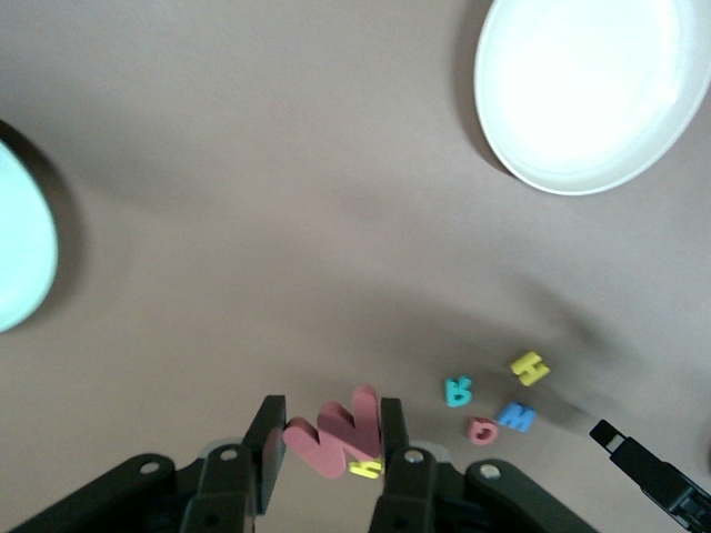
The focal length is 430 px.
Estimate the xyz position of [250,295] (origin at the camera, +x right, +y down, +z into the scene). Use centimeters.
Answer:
(-10.0, 2.3, 39.7)

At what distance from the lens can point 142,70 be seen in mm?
317

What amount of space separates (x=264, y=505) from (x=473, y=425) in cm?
41.0

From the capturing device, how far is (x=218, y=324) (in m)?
0.404

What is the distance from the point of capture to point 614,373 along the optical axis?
49.3 cm

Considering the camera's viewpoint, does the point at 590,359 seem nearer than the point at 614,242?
No

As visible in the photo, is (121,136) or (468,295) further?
(468,295)

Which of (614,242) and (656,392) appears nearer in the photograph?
(614,242)

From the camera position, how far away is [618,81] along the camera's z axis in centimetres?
35.9

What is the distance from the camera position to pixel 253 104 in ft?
1.101

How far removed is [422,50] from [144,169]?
9.44 inches

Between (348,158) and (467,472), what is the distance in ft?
0.959

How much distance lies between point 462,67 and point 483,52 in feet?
0.075

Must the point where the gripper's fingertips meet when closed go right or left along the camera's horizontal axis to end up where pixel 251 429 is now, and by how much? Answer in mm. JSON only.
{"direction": "left", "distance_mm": 23}

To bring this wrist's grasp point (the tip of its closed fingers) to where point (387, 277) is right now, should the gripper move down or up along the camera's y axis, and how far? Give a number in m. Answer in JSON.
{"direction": "up", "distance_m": 0.057}

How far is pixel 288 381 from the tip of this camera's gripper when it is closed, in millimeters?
286

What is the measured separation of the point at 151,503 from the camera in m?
0.102

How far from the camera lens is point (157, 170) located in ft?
1.130

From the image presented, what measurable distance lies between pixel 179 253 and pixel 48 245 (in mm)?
96

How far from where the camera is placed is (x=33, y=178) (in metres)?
0.334

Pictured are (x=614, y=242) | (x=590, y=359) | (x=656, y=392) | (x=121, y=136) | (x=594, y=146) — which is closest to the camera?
(x=121, y=136)

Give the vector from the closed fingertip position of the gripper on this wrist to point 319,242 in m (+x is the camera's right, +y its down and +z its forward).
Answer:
(-0.025, -0.088, 0.221)

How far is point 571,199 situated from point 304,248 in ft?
0.828

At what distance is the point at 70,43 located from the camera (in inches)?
11.99

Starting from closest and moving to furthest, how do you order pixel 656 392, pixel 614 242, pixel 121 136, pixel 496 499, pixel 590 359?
pixel 496 499 < pixel 121 136 < pixel 614 242 < pixel 590 359 < pixel 656 392

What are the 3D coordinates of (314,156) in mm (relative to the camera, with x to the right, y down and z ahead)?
(-36, -95, 356)

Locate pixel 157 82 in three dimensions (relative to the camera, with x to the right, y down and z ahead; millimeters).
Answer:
(-152, -142, 321)
